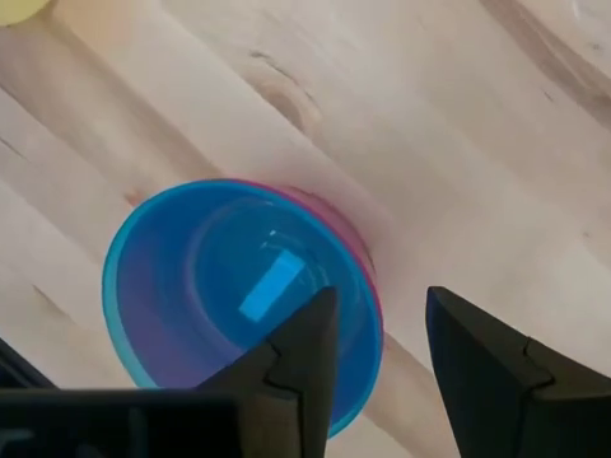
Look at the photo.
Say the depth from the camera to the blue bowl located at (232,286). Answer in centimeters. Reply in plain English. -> From where the picture was taken, the blue bowl located at (232,286) is about 20.7 centimeters away.
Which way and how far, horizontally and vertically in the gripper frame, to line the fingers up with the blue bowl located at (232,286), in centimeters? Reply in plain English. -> The alignment correction needed for the blue bowl located at (232,286) in the gripper's frame is 7.0 centimeters to the left and 4.3 centimeters down.
